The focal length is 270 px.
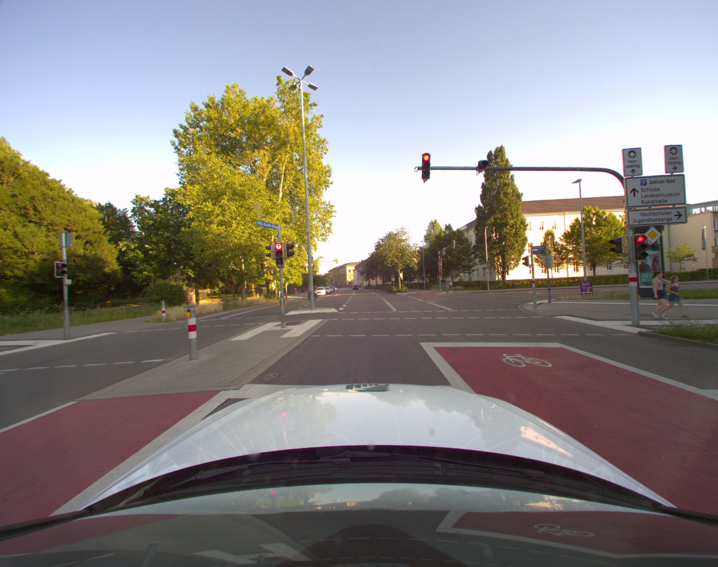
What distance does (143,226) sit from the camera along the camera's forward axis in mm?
39763

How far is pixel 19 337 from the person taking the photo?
11943 millimetres

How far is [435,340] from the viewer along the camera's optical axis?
23.5 ft

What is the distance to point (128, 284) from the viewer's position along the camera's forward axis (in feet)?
149

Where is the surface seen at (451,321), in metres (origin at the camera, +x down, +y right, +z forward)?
(1.56, 3.51, 10.78)

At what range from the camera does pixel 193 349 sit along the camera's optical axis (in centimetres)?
708

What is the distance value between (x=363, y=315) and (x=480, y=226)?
35.4 meters

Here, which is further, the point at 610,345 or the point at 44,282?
the point at 44,282

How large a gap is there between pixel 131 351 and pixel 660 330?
14.9 metres

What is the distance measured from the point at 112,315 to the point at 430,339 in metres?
22.9

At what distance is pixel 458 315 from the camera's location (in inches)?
503

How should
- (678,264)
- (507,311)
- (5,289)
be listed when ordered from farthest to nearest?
1. (678,264)
2. (5,289)
3. (507,311)

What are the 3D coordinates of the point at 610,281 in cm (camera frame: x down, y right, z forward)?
(-4, 3283, 3578)

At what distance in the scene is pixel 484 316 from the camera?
12144 mm

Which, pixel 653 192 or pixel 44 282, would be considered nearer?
pixel 653 192

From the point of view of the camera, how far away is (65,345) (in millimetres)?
9833

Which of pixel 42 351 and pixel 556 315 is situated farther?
pixel 556 315

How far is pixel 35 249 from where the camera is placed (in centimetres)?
2382

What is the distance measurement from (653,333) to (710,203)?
6910 cm

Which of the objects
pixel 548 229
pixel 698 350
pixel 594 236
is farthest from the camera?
pixel 548 229

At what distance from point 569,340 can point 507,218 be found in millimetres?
35916

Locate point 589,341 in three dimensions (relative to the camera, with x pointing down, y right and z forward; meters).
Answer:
(1.51, 5.80, 6.90)

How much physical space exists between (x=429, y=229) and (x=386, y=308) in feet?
136
